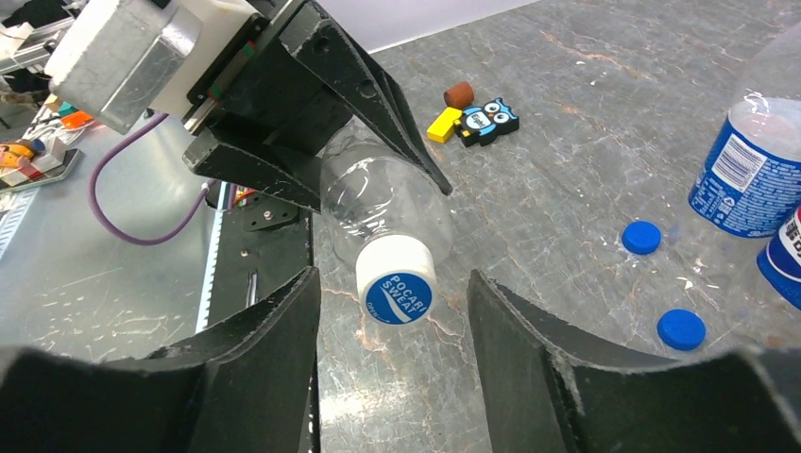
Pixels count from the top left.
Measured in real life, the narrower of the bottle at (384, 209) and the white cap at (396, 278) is the white cap.
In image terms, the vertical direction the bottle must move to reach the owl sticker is up.
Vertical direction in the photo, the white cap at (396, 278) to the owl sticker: up.
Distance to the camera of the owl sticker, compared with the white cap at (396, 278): farther.
